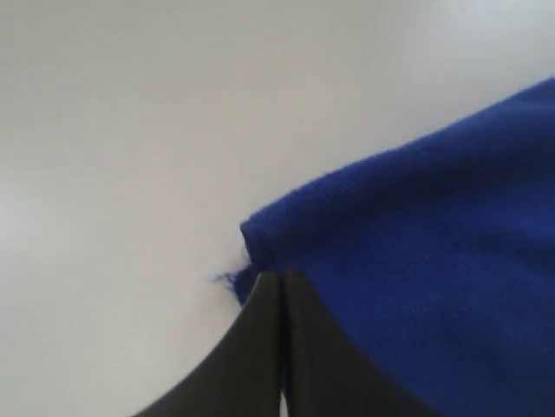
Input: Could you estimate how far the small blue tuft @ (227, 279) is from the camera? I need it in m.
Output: 0.205 m
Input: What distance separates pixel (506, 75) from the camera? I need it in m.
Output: 0.224 m
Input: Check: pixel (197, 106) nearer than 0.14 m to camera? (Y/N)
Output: N
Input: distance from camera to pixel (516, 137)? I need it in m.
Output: 0.197 m
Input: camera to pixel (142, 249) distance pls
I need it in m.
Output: 0.212 m
